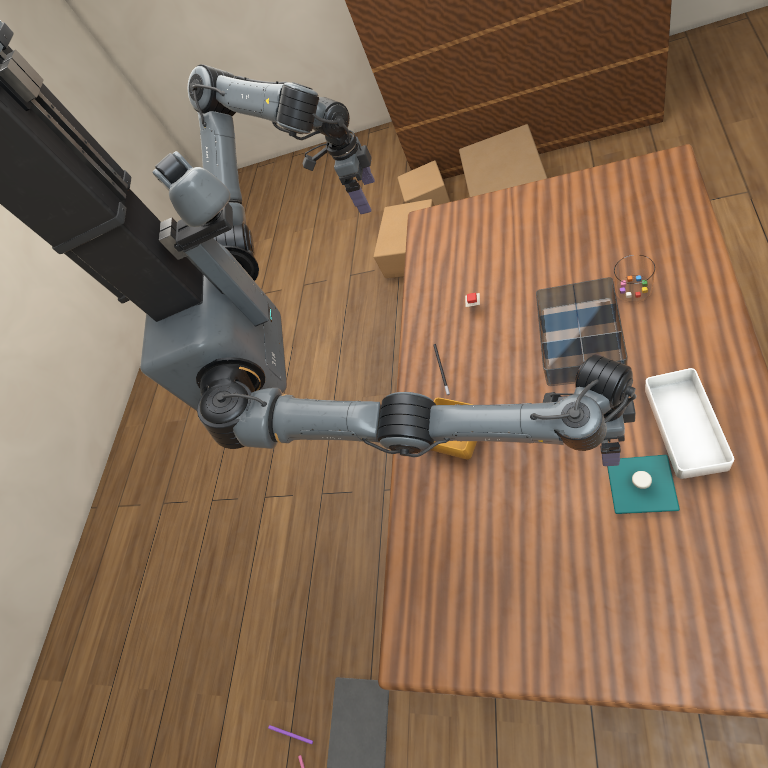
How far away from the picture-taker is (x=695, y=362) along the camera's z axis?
1.20 meters

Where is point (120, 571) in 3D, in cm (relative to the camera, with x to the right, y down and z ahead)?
(-119.5, 85.0, 242.8)

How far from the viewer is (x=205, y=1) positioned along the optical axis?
2887 millimetres

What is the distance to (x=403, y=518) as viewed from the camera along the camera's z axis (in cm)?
126.3

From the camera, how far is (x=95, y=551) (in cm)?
253.9

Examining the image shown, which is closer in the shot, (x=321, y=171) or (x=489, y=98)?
(x=489, y=98)

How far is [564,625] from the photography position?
1037mm

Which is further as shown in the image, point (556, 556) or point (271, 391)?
point (556, 556)

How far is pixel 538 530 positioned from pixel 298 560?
4.148 ft

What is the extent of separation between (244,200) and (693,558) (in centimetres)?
336.4

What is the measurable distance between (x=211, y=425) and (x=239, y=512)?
4.961 feet

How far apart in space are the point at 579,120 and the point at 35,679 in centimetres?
355.6

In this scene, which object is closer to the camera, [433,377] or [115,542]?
[433,377]

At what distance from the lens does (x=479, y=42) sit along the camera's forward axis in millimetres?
2332

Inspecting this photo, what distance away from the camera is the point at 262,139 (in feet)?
11.80

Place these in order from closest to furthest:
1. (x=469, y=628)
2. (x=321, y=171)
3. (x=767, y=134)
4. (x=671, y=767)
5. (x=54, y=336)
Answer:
(x=469, y=628) < (x=671, y=767) < (x=767, y=134) < (x=54, y=336) < (x=321, y=171)

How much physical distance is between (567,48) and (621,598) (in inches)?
90.74

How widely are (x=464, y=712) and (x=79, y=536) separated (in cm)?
199.4

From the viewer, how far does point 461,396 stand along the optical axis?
1.37 meters

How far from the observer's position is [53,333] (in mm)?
2616

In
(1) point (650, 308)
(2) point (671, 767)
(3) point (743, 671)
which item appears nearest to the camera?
(3) point (743, 671)

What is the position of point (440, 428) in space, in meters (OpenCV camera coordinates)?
(0.094, 0.074, 0.891)

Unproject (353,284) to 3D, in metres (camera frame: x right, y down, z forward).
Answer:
(-0.160, -0.521, 2.807)
